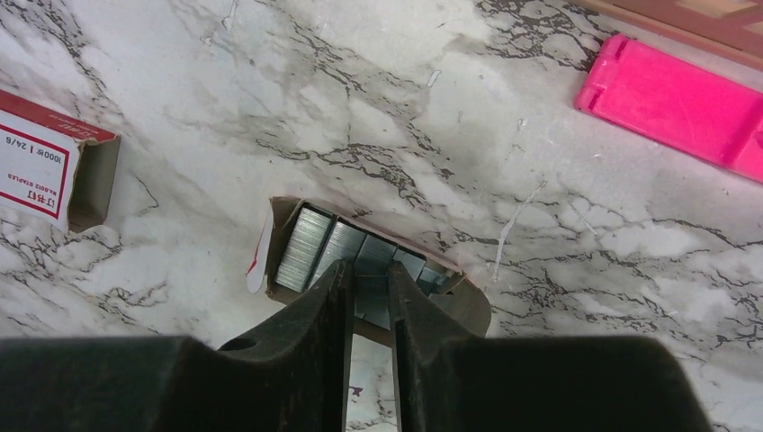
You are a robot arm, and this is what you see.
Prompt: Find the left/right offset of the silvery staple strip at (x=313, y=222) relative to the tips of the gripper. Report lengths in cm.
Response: 2.1 centimeters left.

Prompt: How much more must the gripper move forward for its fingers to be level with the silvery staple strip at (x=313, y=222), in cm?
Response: Approximately 1.3 centimeters.

